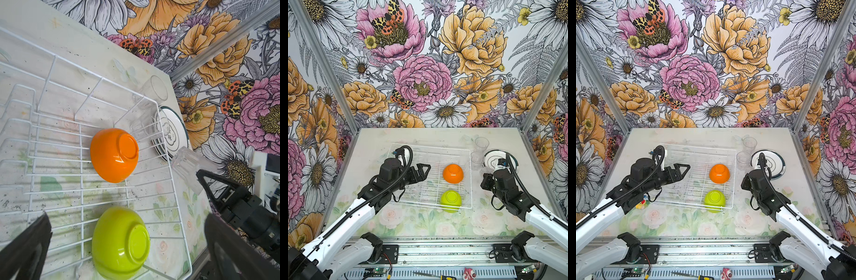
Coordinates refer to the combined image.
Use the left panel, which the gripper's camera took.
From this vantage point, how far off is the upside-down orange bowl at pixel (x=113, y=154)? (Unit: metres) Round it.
0.30
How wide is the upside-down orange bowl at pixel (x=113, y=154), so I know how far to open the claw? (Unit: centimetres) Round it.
10
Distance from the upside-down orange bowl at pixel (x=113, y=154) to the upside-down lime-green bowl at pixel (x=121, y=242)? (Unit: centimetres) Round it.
14
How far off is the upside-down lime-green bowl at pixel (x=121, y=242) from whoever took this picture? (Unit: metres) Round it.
0.25
